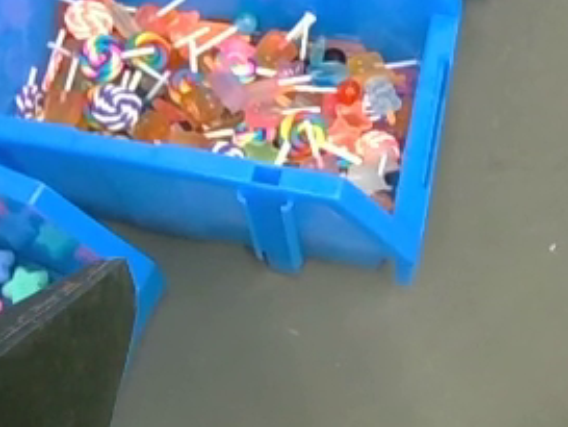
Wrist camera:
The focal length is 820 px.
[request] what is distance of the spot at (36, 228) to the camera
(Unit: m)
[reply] 0.37 m
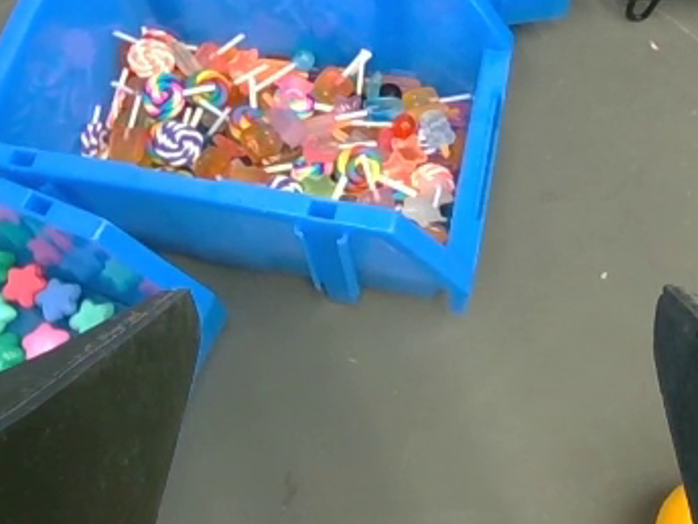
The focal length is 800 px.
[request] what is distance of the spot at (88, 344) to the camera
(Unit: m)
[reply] 0.12 m
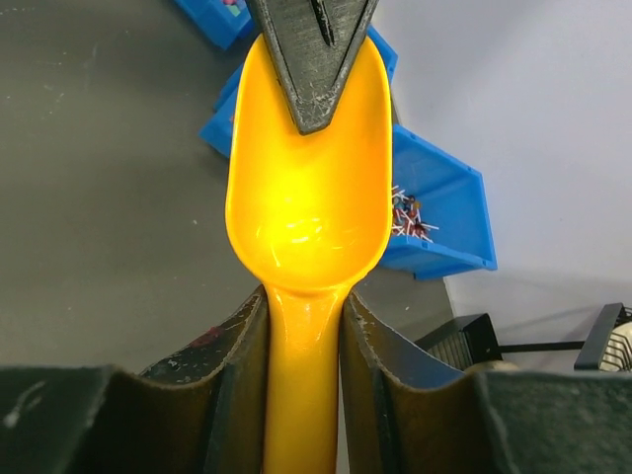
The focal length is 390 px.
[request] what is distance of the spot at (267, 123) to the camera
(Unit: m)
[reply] 0.15 m
